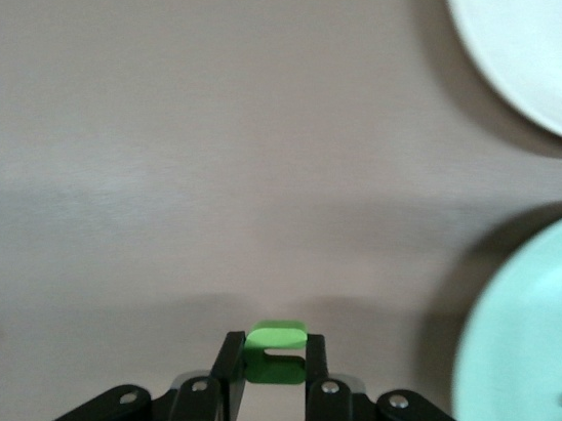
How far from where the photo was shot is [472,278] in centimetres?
21.4

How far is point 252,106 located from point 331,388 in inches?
5.93

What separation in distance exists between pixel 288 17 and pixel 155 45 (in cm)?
7.3

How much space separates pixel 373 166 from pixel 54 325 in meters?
0.194

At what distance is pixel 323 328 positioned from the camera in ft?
0.711

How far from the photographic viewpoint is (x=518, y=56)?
204 millimetres

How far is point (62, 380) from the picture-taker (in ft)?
0.723

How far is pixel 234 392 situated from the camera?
135mm

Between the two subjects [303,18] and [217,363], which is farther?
[303,18]

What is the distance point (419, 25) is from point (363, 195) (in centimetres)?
9.7

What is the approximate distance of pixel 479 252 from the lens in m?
0.214

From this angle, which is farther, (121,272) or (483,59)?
(121,272)

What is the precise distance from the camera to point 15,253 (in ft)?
0.720

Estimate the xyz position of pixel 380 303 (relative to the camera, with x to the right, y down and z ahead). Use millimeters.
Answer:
(55, 52, 216)

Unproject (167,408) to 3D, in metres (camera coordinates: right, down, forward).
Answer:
(-0.033, 0.057, 0.115)

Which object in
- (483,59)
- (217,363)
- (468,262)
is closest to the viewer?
(217,363)

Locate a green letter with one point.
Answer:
(274,352)

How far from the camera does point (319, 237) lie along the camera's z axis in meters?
0.216
